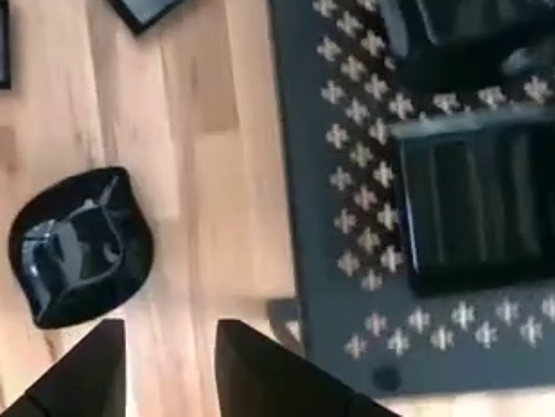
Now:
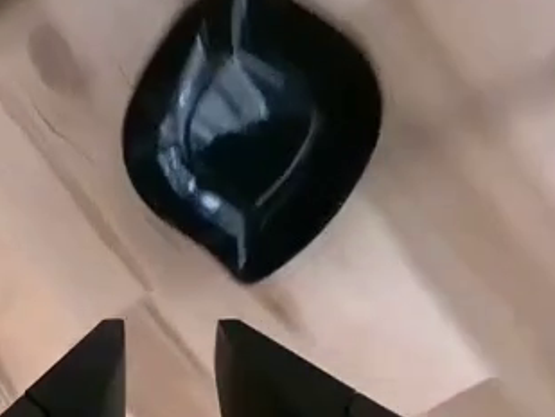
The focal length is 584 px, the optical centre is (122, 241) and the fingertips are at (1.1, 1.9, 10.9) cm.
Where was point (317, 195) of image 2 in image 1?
[94, 302]
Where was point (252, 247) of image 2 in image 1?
[48, 311]
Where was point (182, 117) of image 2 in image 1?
[49, 228]
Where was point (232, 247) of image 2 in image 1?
[38, 306]
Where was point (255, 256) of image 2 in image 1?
[48, 317]
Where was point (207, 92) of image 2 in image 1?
[70, 222]
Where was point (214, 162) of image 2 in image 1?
[53, 259]
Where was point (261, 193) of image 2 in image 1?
[67, 287]
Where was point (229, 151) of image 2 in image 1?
[63, 257]
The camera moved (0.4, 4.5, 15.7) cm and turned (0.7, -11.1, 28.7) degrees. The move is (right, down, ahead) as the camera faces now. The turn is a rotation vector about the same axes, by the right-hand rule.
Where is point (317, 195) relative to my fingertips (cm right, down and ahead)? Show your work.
Same point in image 1: (94, 302)
Lens distortion: small
With the camera's turn undone = (94, 302) rotated by (-0.7, 11.1, -28.7) degrees = (238, 288)
Shift in y = 288 - 195 = 93 px
Pixels from centre = 288 - 241 = 47 px
Depth = (focal length · move down - pixels from centre · move ahead) / shift = (584 · 4.5 - 47 · 15.7) / 93 = (2628 - 737.9) / 93 = 1890.1 / 93 = 20.3 cm
Right of the camera = (x - centre x) · depth / focal length = (317 - 122) · 20.3 / 584 = 6.8 cm
Down from the camera = (y - centre y) · depth / focal length = (195 - 241) · 20.3 / 584 = -1.6 cm
From the fingertips = (right, down, depth) - fingertips = (6.8, -1.6, 20.3) - (1.1, 1.9, 10.9) = (5.7, -3.5, 9.4) cm
If I closed now, would that point be between the fingertips? no
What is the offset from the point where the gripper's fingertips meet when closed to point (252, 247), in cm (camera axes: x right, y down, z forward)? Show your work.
Same point in image 1: (48, 311)
Lens distortion: small
With the camera's turn undone = (48, 311) rotated by (-0.7, 11.1, -28.7) degrees = (201, 317)
Shift in y = 317 - 247 = 70 px
Pixels from centre = 317 - 241 = 76 px
Depth = (focal length · move down - pixels from centre · move ahead) / shift = (584 · 4.5 - 76 · 15.7) / 70 = (2628 - 1193.2) / 70 = 1434.8 / 70 = 20.5 cm
Right of the camera = (x - centre x) · depth / focal length = (252 - 122) · 20.5 / 584 = 4.6 cm
Down from the camera = (y - centre y) · depth / focal length = (247 - 241) · 20.5 / 584 = 0.2 cm
From the fingertips = (right, down, depth) - fingertips = (4.6, 0.2, 20.5) - (1.1, 1.9, 10.9) = (3.5, -1.7, 9.6) cm
If I closed now, would that point be between the fingertips? no
